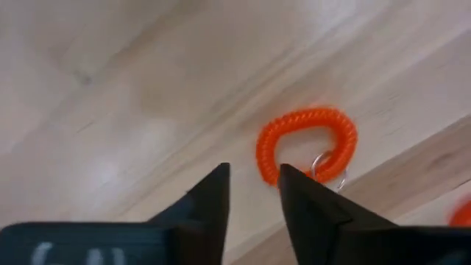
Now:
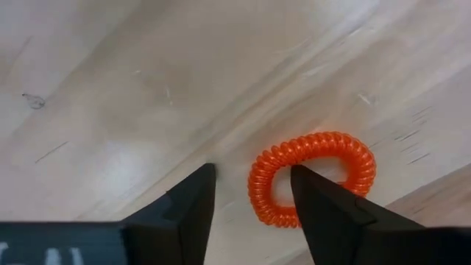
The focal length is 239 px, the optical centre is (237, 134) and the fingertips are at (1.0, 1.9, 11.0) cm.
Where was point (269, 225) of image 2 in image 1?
[272, 185]
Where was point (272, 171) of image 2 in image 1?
[275, 139]
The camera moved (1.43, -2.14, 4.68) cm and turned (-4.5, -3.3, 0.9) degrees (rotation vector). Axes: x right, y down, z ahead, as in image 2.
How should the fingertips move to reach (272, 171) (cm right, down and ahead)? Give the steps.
In image 1: (275, 139)
Lens distortion: small
Corrected for the turn = (275, 139) rotated by (4.5, 3.3, -0.9) degrees = (289, 119)
Parallax in y = 119 − 171 = -52 px
Pixels from centre = 119 − 134 = -15 px
Depth = (focal length × move down − pixels from centre × move ahead) ÷ parallax = (239 × (-2.14) − (-15) × 4.68) ÷ (-52) = (-511.46 − (-70.2)) ÷ (-52) = -441.26 ÷ (-52) = 8.5 cm
Right of the camera = (x − centre x) × depth ÷ focal length = (272 − 237) × 8.5 ÷ 239 = 1.2 cm
Down from the camera = (y − centre y) × depth ÷ focal length = (171 − 134) × 8.5 ÷ 239 = 1.3 cm
From the fingertips = (right, down, depth) − fingertips = (1.2, 1.3, 8.5) − (1.0, 1.9, 11.0) = (0.2, -0.6, -2.5) cm
Between the fingers? maybe
